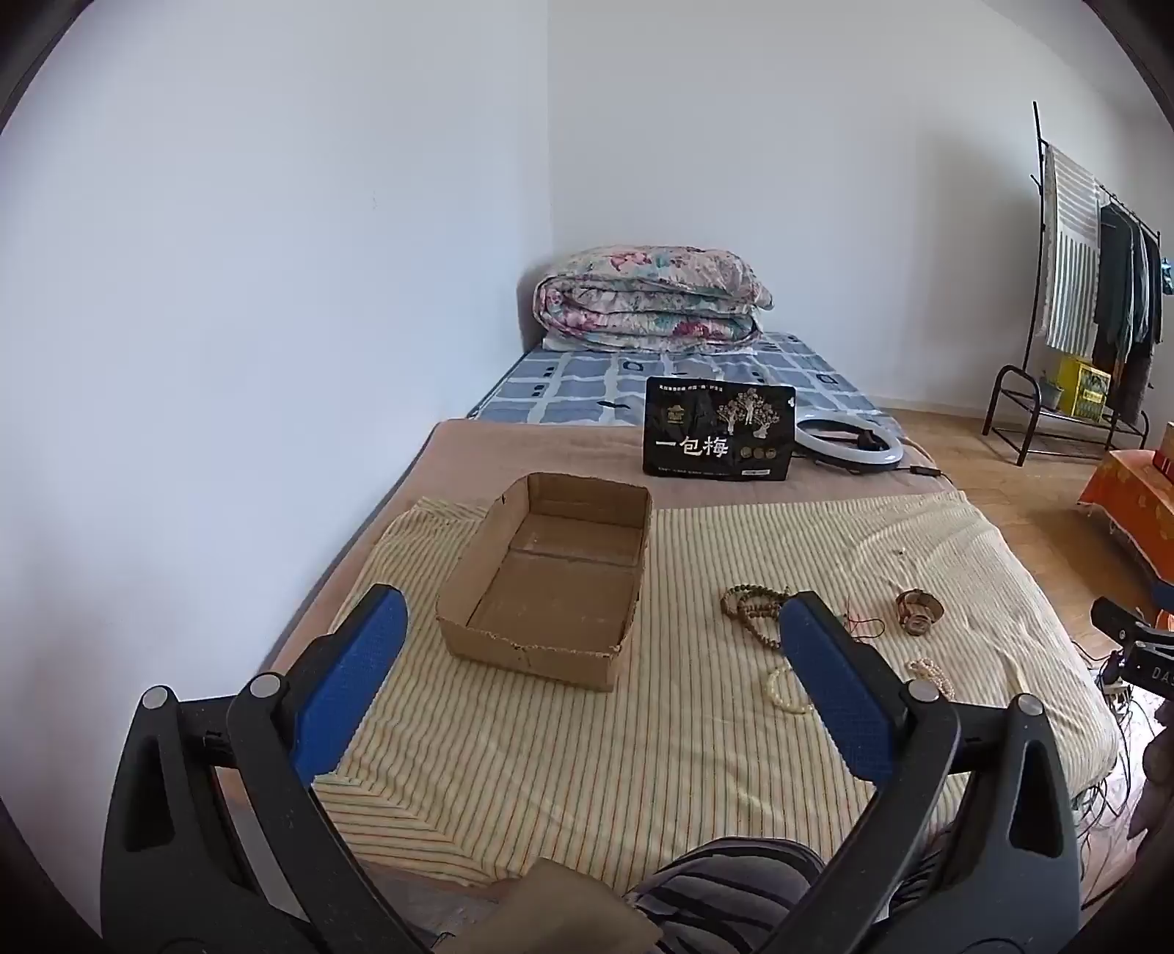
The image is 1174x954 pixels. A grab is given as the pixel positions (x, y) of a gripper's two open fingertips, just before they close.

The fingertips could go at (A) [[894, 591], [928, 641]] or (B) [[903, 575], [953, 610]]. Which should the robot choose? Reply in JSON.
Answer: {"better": "A", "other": "misses"}

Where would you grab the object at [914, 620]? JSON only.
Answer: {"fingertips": [[889, 594], [944, 629]]}

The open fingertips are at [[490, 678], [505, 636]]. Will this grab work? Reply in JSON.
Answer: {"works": true}

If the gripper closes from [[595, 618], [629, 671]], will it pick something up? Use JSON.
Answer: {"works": false, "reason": "off_balance"}

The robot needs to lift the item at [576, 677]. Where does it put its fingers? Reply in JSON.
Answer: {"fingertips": [[506, 686], [565, 647]]}

